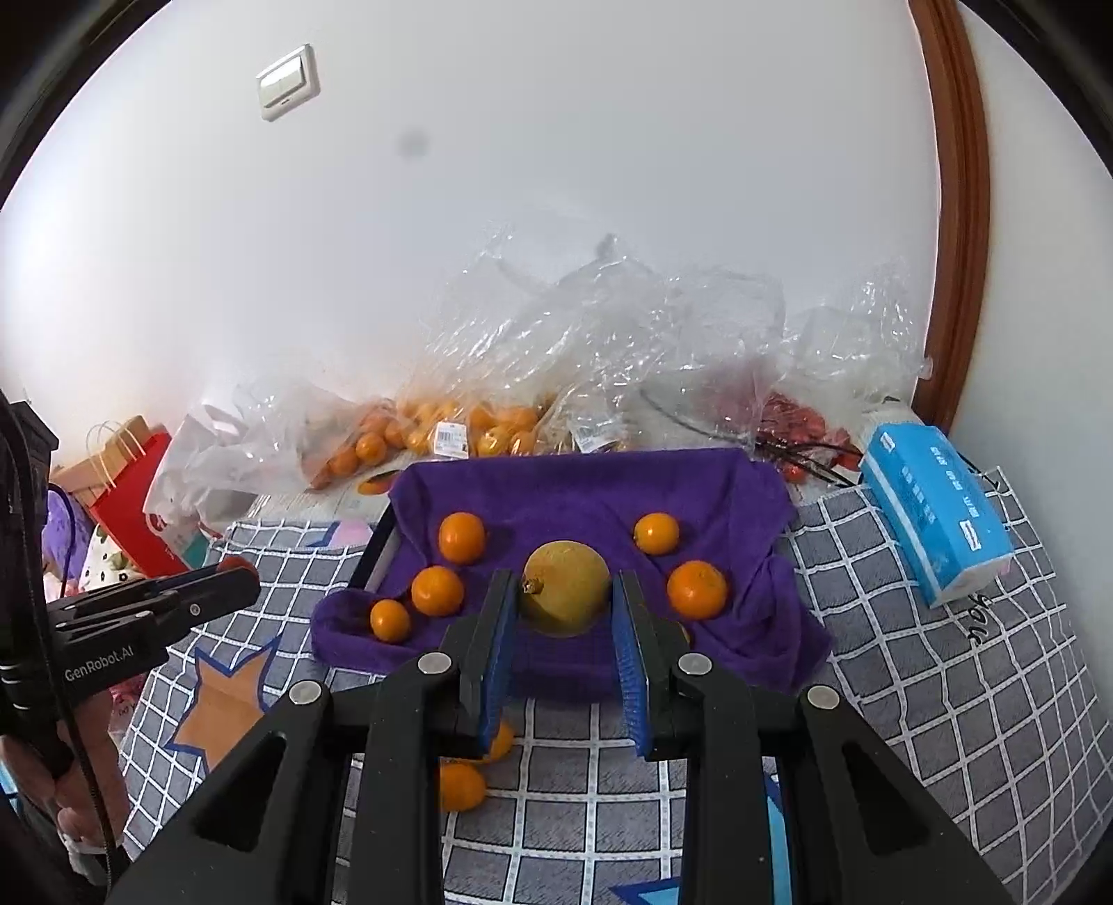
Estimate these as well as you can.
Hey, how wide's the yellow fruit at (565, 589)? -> 1.0 inches.
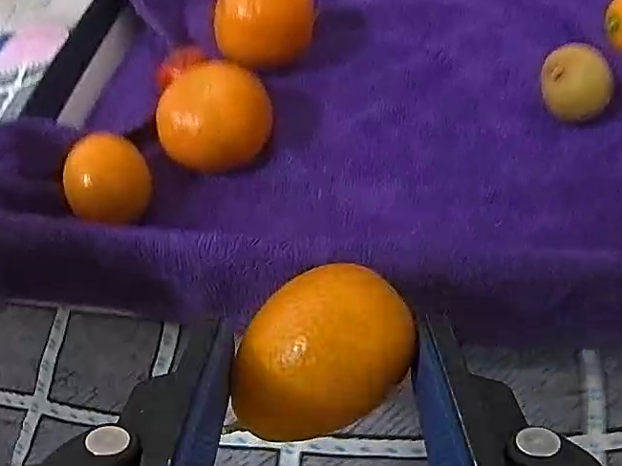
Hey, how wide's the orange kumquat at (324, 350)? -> 1.5 inches.
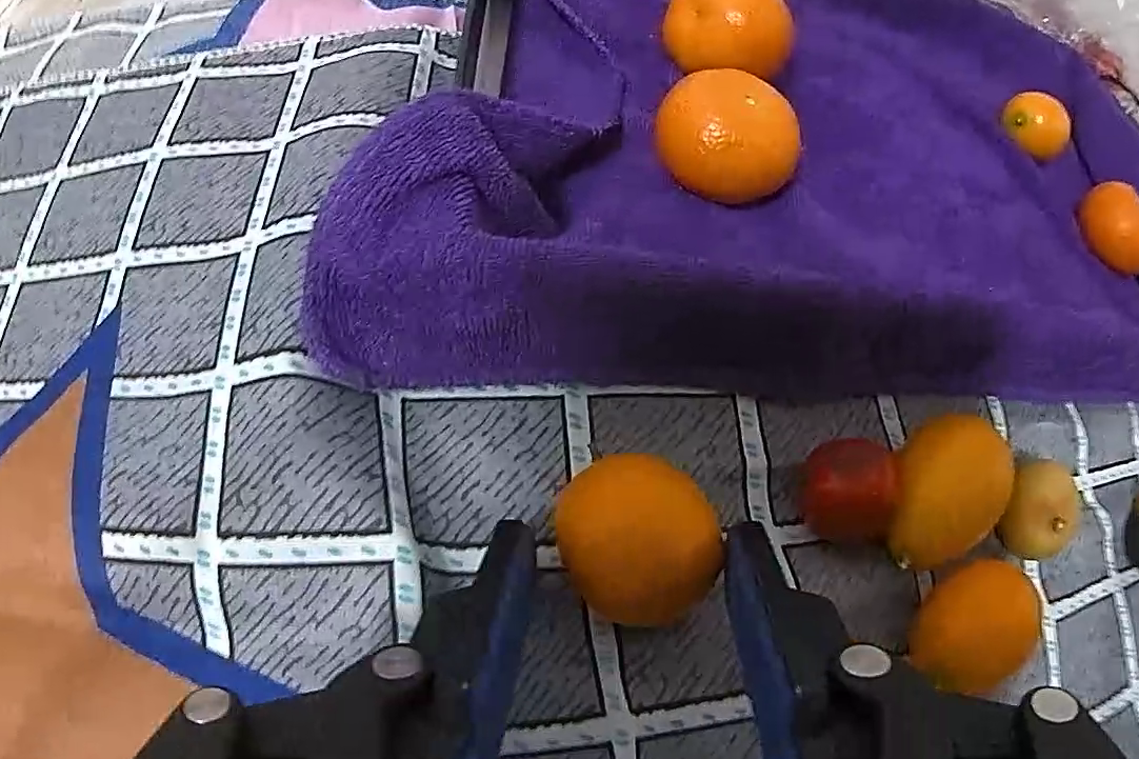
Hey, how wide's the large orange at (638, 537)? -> 1.2 inches.
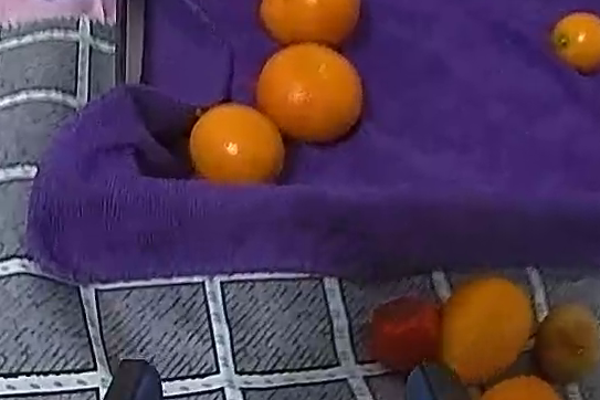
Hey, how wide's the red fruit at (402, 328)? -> 0.9 inches.
